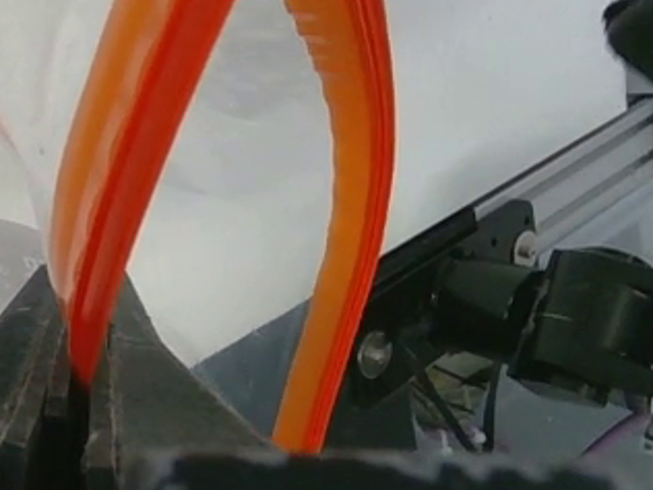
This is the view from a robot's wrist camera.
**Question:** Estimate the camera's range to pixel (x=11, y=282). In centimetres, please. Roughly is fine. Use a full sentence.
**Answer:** From where the picture was taken, pixel (x=11, y=282) is about 38 centimetres away.

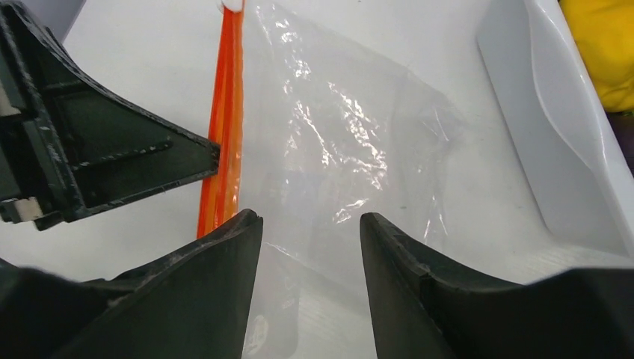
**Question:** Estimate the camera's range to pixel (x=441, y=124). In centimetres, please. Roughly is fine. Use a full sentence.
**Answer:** From where the picture was taken, pixel (x=441, y=124) is about 36 centimetres away.

